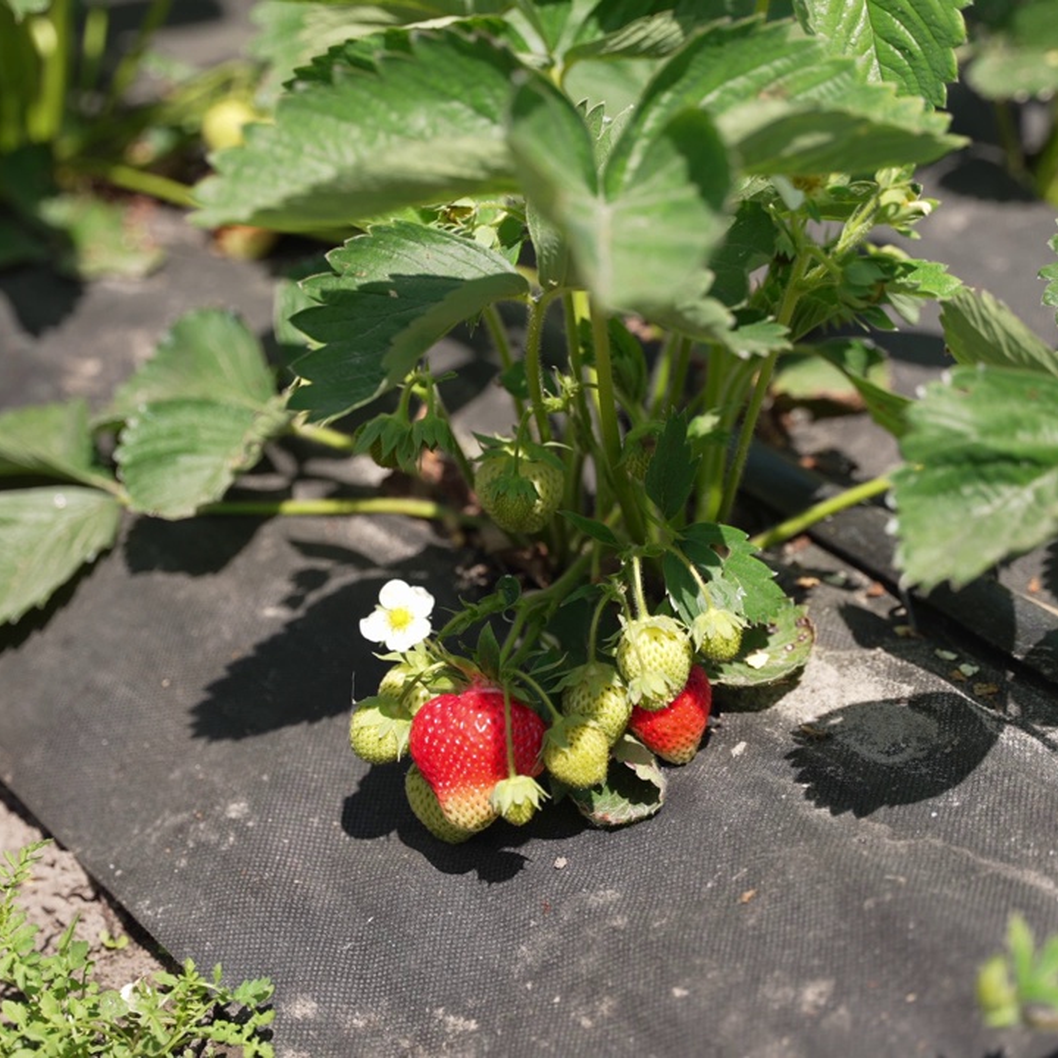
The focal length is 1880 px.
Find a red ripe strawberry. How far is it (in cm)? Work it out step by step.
Location: (472, 750)
Endpoints: (445, 816), (498, 689)
Size in the image = √((498 - 445)² + (816 - 689)²) = 138 px
True size ≈ 3.5 cm
Distance = focal length · true size / size in the image = 1880 · 3.5 / 138 = 47.7 cm
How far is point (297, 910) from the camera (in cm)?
51.3
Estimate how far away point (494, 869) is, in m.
0.508
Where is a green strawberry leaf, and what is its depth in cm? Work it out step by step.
Location: (785, 106)
Endpoints: (650, 84), (963, 140)
Size in the image = √((963 - 650)² + (140 - 84)²) = 318 px
True size ≈ 7.3 cm
Distance = focal length · true size / size in the image = 1880 · 7.3 / 318 = 43.2 cm
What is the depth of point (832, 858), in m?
0.485
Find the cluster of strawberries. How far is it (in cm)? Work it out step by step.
Location: (516, 736)
Endpoints: (362, 758), (735, 654)
Size in the image = √((735 - 362)² + (758 - 654)²) = 387 px
True size ≈ 10.0 cm
Distance = focal length · true size / size in the image = 1880 · 10.0 / 387 = 48.6 cm
